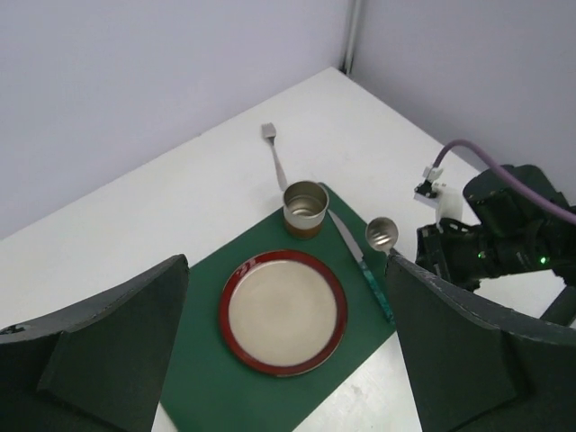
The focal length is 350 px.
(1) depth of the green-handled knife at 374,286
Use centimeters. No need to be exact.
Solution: 59
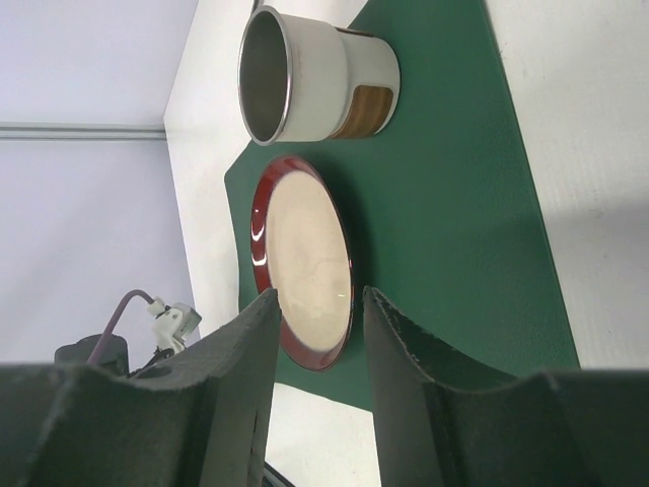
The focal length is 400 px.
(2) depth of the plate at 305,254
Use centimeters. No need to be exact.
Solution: 37
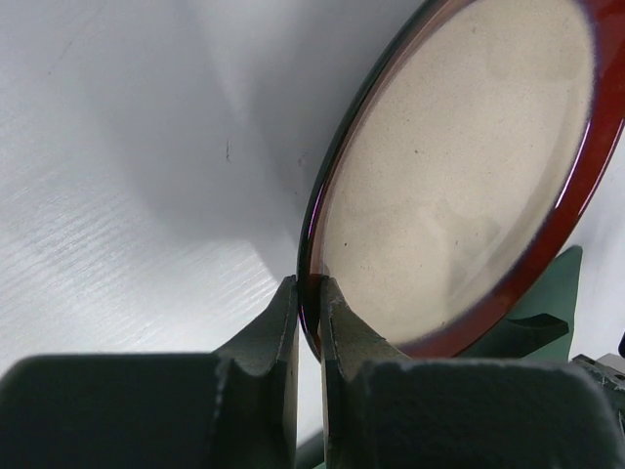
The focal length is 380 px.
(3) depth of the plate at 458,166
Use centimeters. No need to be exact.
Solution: 18
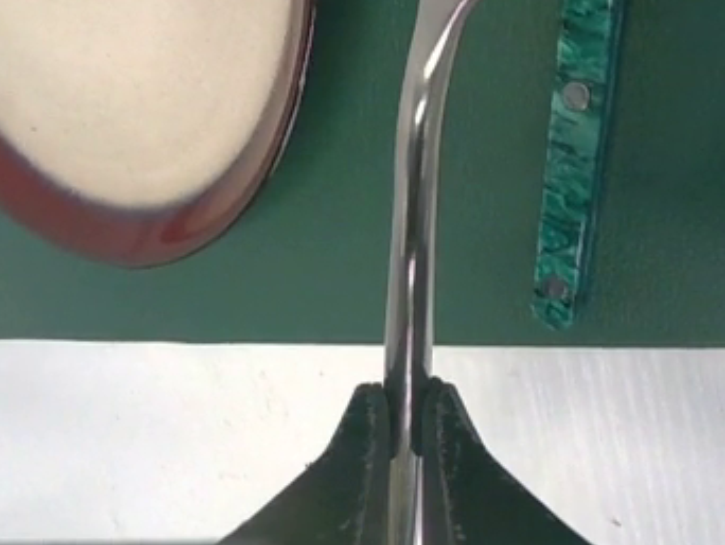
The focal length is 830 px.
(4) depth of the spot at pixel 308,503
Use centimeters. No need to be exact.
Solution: 9
